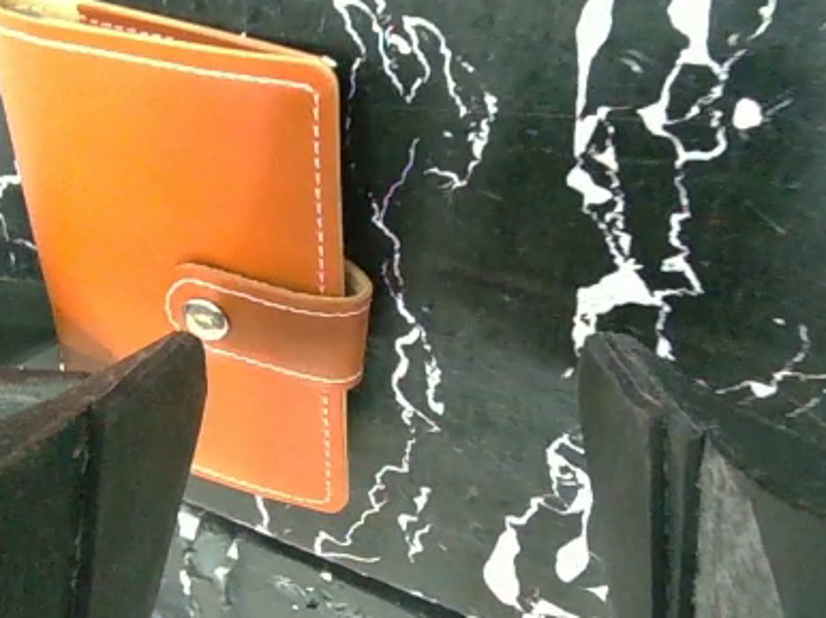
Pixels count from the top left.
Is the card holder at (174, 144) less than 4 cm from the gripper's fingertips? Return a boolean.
false
